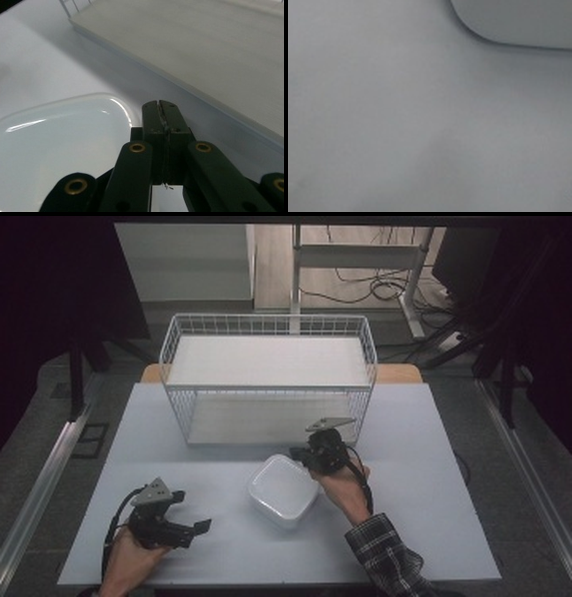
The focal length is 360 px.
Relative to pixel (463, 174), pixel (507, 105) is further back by 3.2 cm.
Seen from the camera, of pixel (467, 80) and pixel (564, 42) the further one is pixel (564, 42).
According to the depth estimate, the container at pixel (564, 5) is 18.0 cm from the camera.
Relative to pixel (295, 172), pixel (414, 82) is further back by 4.5 cm.
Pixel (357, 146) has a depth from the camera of 13.6 cm.
